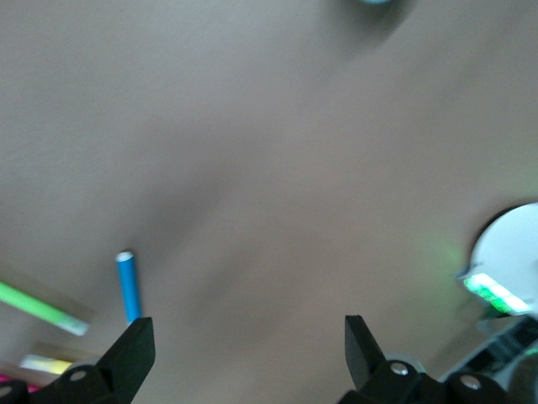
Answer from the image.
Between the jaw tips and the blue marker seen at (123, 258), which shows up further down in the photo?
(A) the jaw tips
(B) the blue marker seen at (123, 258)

(A) the jaw tips

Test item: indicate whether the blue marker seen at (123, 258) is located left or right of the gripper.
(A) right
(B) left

(B) left

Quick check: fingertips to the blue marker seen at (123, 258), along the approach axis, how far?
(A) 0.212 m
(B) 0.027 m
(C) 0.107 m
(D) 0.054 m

(A) 0.212 m

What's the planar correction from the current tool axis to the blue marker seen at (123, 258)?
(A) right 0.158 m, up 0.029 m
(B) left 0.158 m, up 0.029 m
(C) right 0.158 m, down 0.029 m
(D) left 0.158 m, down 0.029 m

(D) left 0.158 m, down 0.029 m

